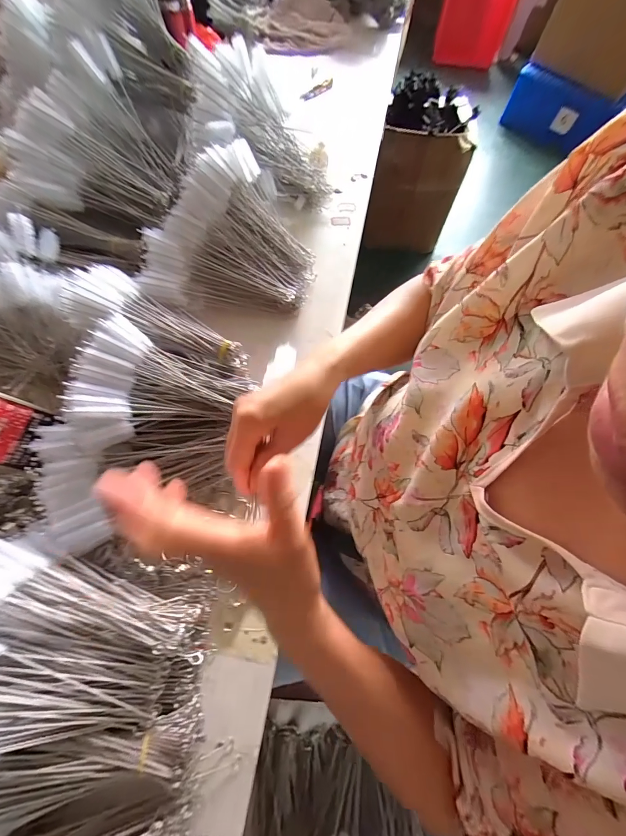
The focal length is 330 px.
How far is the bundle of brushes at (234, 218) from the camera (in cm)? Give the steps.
Edges: (137, 279), (313, 279)
Real size ≈ 26.5 cm
Size in the image = 313 - 137 = 176 px
Distance = focal length × real size / size in the image = 330 × 26.5 / 176 = 49.7 cm
